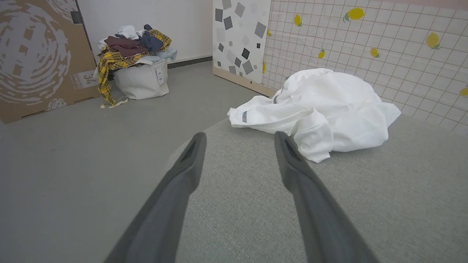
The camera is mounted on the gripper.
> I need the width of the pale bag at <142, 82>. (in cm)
22.8cm
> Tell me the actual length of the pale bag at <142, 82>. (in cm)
34.5cm
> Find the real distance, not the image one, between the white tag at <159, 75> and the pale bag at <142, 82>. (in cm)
12.4cm
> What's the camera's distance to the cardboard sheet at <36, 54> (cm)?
97.6cm
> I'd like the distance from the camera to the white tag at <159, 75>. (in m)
1.238m
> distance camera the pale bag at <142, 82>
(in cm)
120.1cm
